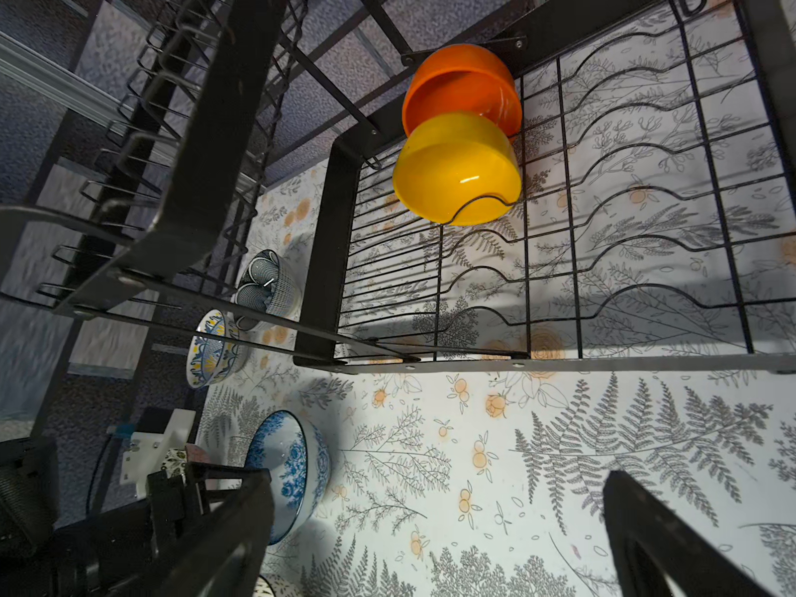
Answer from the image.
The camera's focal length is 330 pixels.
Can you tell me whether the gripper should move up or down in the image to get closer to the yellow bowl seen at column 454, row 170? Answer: up
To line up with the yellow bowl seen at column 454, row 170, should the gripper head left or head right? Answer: right
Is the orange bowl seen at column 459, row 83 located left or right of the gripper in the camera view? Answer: right
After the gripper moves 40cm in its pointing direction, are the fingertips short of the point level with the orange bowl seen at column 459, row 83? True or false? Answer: false
